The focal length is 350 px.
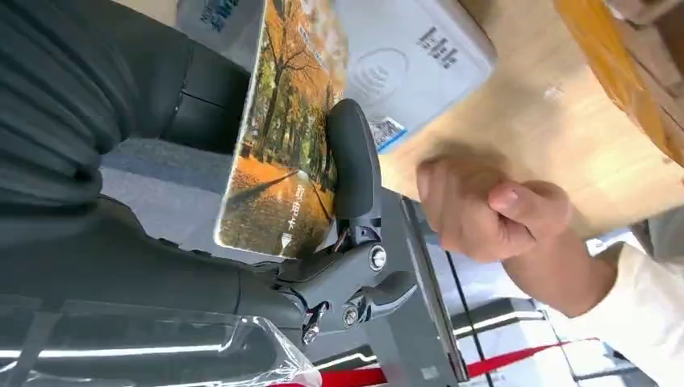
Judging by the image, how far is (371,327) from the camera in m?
1.079

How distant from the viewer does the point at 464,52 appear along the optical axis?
14.8 cm

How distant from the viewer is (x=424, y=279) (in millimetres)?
1402

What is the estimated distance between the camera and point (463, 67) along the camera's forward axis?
15.5 centimetres

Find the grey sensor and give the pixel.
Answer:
(404, 65)

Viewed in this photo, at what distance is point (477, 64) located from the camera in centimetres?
15.3

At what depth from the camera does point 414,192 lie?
302 mm

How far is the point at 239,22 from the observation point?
0.132 m
